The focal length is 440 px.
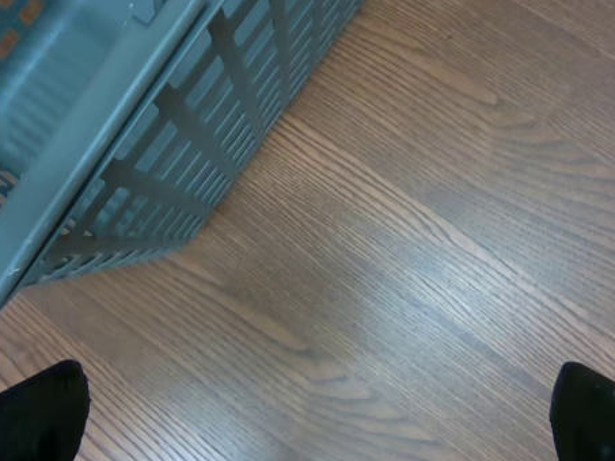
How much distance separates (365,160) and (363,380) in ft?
0.644

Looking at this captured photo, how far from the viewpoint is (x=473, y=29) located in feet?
1.345

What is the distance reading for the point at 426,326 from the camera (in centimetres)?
38.5

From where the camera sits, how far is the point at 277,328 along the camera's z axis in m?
0.394

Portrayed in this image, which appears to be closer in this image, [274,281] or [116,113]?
[116,113]

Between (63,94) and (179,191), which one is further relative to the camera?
(63,94)

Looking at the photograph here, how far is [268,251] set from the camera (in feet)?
1.319

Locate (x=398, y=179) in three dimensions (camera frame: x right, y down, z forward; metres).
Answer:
(0.082, -0.046, 0.400)

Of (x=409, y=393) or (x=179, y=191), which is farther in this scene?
(x=409, y=393)

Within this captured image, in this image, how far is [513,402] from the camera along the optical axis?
0.374 metres

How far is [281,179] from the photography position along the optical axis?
408mm

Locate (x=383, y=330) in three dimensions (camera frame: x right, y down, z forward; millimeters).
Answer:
(67, 88, 388)

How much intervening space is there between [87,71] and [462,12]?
35.5 centimetres

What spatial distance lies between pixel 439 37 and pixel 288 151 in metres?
0.178

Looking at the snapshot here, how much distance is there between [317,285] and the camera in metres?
0.396

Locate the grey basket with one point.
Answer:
(40,136)

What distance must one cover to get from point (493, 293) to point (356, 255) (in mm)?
124

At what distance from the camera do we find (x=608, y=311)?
1.231 ft
